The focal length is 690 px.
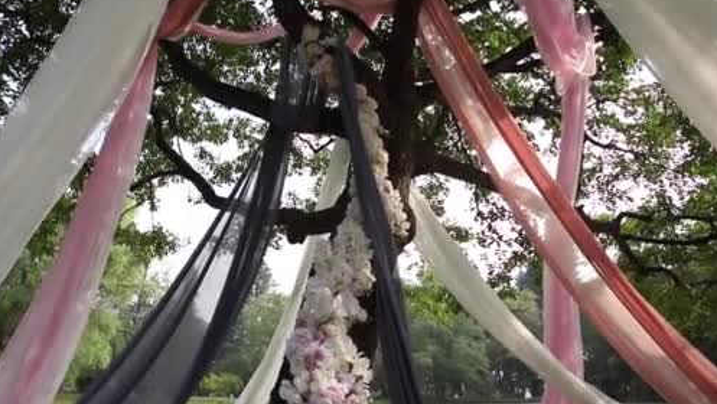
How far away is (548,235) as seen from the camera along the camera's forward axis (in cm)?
255

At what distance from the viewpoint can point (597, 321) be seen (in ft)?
7.81

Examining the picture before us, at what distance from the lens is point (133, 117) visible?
2865 millimetres

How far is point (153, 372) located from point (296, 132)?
962 millimetres

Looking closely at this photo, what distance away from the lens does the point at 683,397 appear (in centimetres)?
221

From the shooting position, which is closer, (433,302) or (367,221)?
(367,221)

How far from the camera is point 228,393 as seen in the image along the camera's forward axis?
2.97 meters

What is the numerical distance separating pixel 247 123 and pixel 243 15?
76.5 inches

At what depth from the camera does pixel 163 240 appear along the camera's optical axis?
18.7 feet

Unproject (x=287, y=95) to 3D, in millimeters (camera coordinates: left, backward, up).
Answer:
(255, -2499, 382)

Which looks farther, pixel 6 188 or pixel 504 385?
pixel 504 385

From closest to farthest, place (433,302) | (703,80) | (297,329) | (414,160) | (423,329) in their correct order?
(703,80)
(297,329)
(414,160)
(433,302)
(423,329)

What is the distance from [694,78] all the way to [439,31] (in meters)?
1.16

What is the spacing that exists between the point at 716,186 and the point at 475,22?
228 centimetres

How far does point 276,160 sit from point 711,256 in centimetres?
440

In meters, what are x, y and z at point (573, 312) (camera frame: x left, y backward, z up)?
(-0.92, -2.98, -0.47)

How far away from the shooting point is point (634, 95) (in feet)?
18.6

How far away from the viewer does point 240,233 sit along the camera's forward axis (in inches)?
90.0

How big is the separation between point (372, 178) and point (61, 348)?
1.34 meters

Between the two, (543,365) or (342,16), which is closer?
(543,365)

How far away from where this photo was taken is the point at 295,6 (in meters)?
2.87

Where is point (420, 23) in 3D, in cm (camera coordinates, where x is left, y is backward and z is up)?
(-26, -299, 76)

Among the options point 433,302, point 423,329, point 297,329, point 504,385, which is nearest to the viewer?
point 297,329
